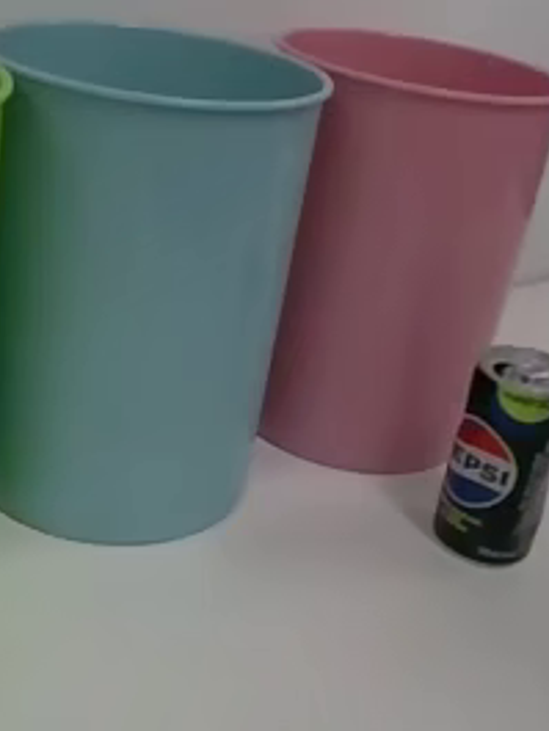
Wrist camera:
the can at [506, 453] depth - 535 mm
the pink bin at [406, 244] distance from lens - 573 mm
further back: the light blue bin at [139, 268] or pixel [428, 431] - pixel [428, 431]
